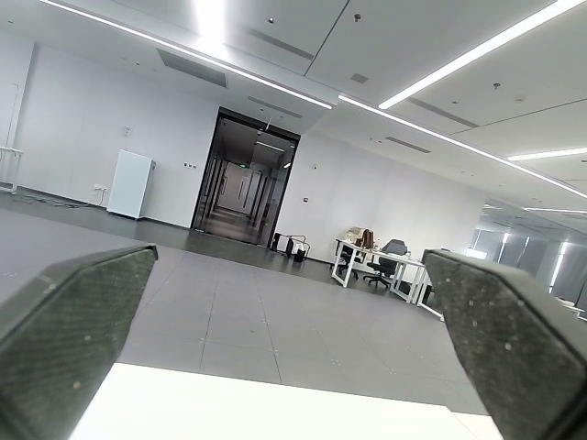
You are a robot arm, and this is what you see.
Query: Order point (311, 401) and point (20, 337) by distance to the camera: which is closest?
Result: Point (20, 337).
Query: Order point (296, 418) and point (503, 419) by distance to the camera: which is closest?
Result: Point (503, 419).
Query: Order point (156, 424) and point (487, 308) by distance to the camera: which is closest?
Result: Point (487, 308).
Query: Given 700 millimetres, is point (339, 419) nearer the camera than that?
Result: Yep.
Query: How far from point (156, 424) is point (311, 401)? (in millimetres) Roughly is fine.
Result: 215 millimetres.
